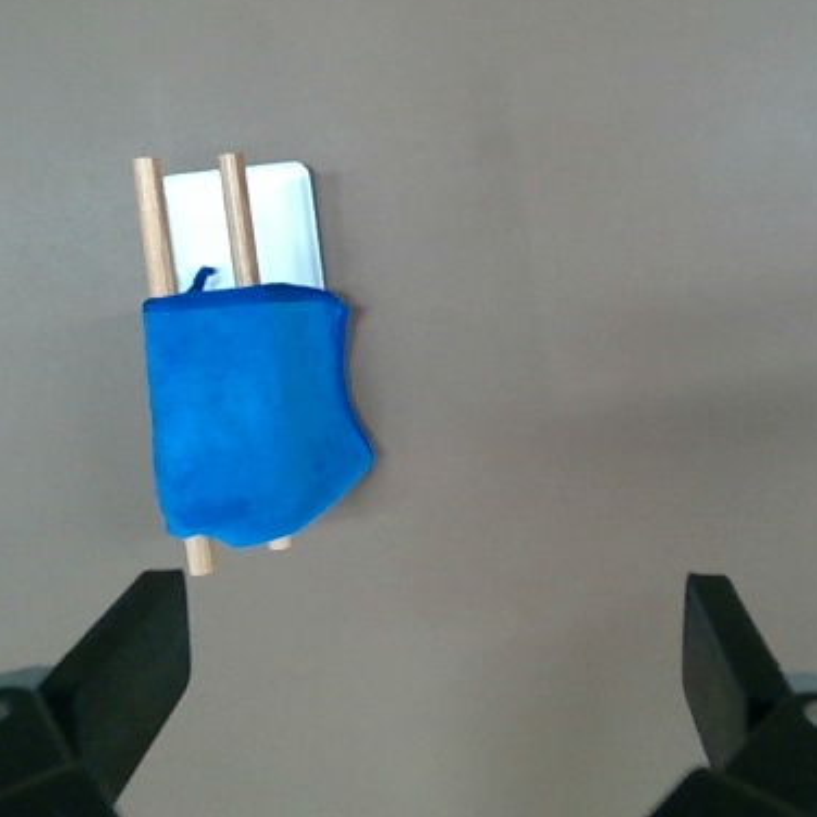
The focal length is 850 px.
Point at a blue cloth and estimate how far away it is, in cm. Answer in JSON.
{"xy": [261, 444], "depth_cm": 50.3}
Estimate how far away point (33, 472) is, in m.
0.604
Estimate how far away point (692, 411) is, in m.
0.625
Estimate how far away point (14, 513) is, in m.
0.605
